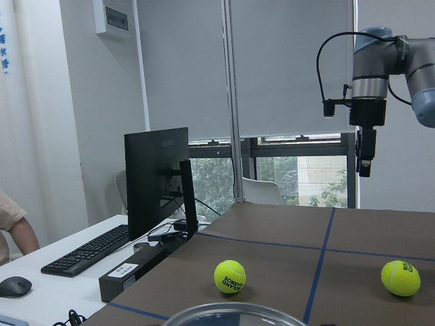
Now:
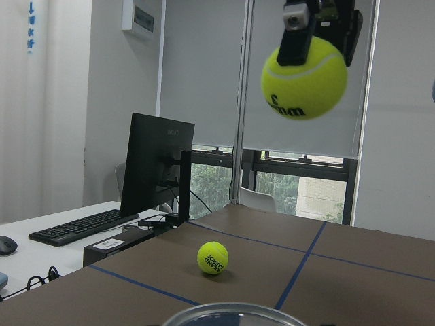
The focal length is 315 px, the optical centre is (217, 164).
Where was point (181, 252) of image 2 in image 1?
[198, 271]
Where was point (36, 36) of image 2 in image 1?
[9, 55]
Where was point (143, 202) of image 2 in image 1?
[150, 220]
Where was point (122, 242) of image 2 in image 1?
[136, 265]
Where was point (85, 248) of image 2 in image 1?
[100, 279]
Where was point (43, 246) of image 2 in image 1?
[58, 280]
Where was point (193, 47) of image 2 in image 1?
[172, 41]
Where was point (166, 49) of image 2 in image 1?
[145, 47]
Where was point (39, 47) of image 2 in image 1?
[15, 66]
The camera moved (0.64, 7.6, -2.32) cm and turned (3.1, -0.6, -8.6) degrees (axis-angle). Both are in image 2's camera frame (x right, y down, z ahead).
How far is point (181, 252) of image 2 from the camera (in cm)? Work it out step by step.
Match in image 1: (198, 271)
Lens distortion: small
Without the rotation = (198, 271) rotated by (-3.1, 0.6, 8.6) degrees = (184, 286)
Disparity in y = 286 - 252 = 34 px
Pixels from centre = 286 - 164 = 122 px
Depth = (focal length * move down - pixels from centre * move ahead) / disparity = (315 * 7.6 - 122 * (-2.32)) / 34 = (2394 - (-283.04)) / 34 = 2677.04 / 34 = 78.7 cm
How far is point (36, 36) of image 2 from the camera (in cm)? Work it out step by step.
Match in image 1: (9, 55)
Lens distortion: small
Without the rotation = (9, 55) rotated by (-3.1, 0.6, 8.6) degrees = (35, 46)
Disparity in y = 46 - 36 = 10 px
Pixels from centre = 46 - 164 = -118 px
Depth = (focal length * move down - pixels from centre * move ahead) / disparity = (315 * 7.6 - (-118) * (-2.32)) / 10 = (2394 - 273.76) / 10 = 2120.24 / 10 = 212.0 cm
